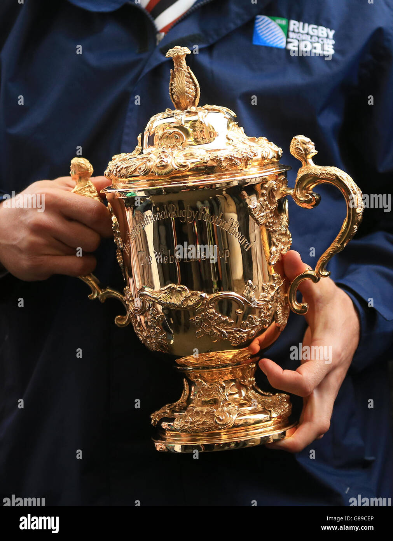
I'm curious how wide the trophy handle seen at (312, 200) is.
2.4 inches
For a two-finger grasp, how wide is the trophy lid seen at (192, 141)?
6.1 inches
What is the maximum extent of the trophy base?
5.4 inches
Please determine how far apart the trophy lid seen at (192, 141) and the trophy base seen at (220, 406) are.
10.1 inches
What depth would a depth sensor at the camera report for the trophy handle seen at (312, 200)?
30.9 inches
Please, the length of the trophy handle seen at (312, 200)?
6.3 inches
